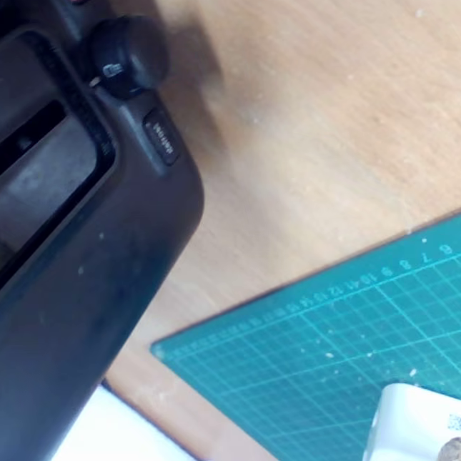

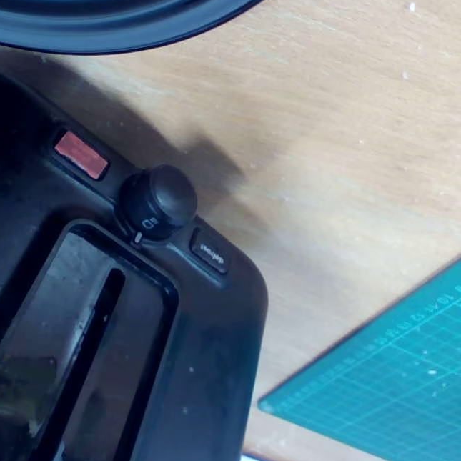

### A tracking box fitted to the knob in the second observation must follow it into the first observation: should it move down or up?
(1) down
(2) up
2

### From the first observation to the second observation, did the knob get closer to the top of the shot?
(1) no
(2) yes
1

